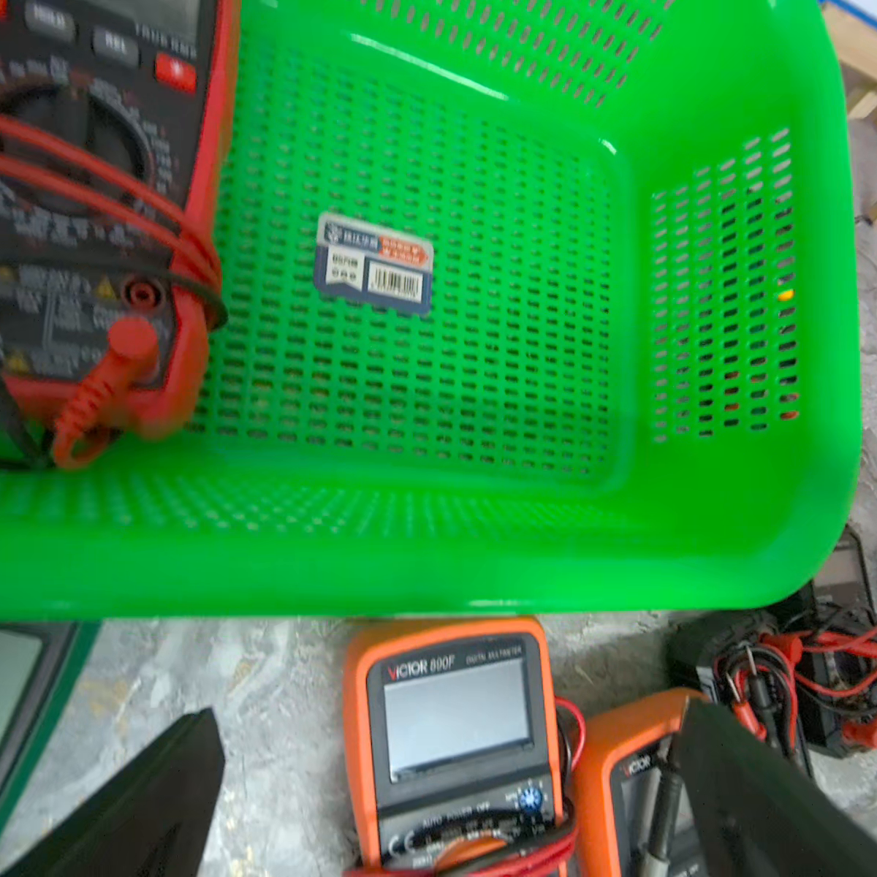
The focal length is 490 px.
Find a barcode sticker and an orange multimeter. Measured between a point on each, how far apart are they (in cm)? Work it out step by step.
Barcode sticker: at (362, 251), depth: about 22.1 cm
Orange multimeter: at (450, 699), depth: about 18.3 cm
Gap in the image plane: about 17.5 cm
Depth gap = 22.1 - 18.3 = 3.8 cm
Total distance = sqrt(gap in the image plane^2 + depth gap^2) = sqrt(17.5^2 + 3.8^2) = 17.9 cm
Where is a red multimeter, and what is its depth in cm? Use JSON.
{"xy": [50, 147], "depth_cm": 12.6}
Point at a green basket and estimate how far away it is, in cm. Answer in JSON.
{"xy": [591, 440], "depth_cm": 26.1}
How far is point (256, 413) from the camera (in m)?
0.200
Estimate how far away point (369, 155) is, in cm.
22.7
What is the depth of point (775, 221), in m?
0.217
